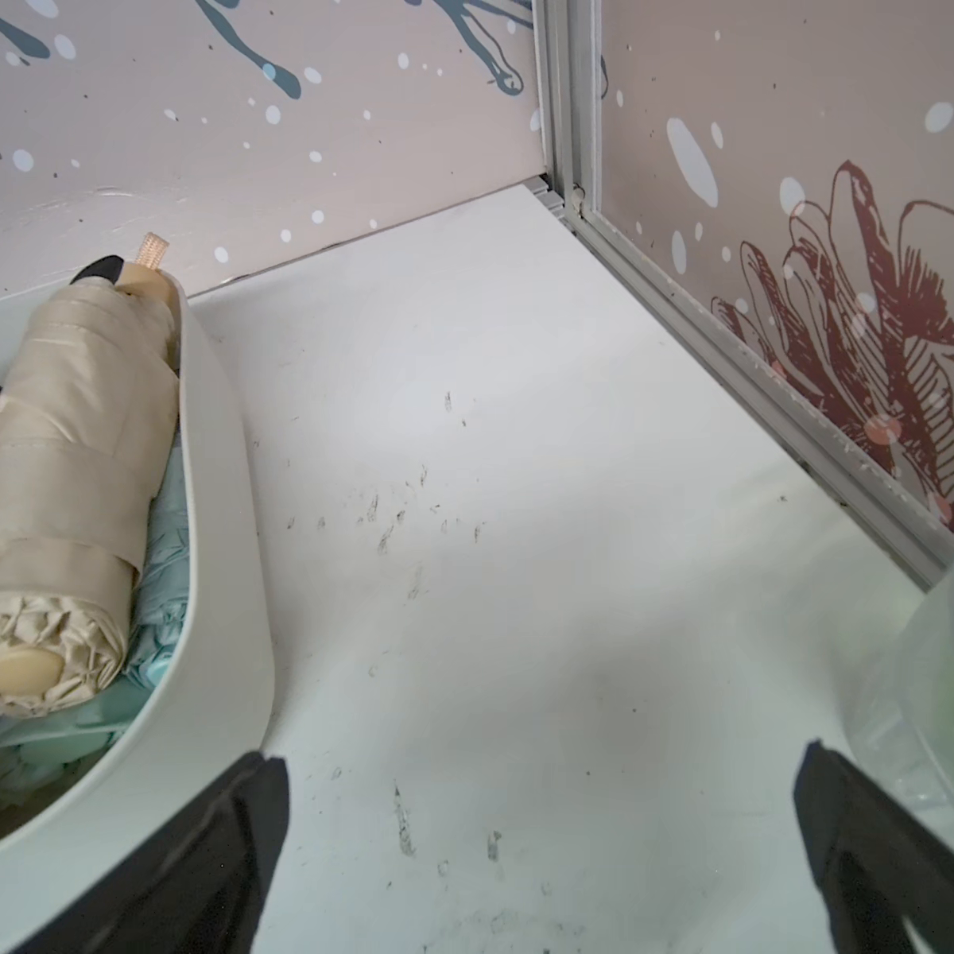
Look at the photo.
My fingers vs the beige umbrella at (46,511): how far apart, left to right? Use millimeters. left: 138 mm
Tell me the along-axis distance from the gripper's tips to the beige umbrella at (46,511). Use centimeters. 6.6 cm
